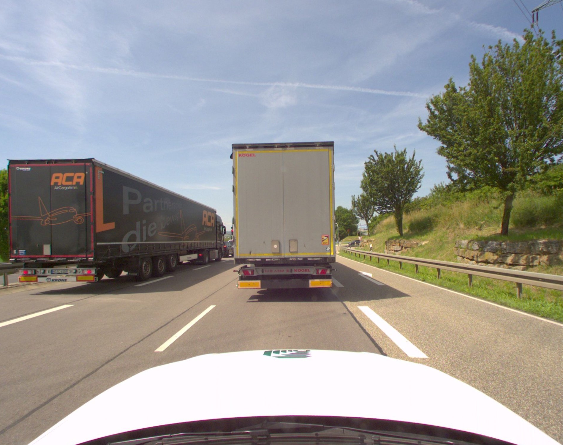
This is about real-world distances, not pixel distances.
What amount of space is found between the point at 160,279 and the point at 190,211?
5055mm

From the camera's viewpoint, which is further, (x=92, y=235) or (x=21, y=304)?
(x=92, y=235)

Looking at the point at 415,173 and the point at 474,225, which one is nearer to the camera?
the point at 474,225

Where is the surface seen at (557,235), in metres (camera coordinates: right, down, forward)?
(9.13, 0.43, 9.47)

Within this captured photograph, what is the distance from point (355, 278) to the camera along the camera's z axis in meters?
11.6

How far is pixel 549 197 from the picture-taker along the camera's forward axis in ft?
44.7

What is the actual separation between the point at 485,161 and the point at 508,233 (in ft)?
17.5

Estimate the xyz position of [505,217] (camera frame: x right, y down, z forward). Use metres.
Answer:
(9.08, -0.19, 11.67)

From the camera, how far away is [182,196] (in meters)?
15.4

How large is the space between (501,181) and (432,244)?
856cm

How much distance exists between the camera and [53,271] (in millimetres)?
8746

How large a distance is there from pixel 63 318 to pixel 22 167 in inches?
215

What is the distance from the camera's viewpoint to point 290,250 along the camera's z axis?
741 cm

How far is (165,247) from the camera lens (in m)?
13.1

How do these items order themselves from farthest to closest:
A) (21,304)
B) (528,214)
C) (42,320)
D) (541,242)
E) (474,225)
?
(474,225) → (528,214) → (541,242) → (21,304) → (42,320)

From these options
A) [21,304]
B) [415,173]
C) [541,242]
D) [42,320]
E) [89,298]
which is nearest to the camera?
[42,320]

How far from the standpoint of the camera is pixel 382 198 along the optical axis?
2263 cm

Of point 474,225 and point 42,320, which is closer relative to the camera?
point 42,320

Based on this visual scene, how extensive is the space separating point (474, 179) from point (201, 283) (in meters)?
10.8

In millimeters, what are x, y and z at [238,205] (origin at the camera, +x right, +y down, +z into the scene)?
(-1108, -424, 7454)

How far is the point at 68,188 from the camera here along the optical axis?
853cm

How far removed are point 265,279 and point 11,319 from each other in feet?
18.3

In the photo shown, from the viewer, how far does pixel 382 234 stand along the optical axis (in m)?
31.4
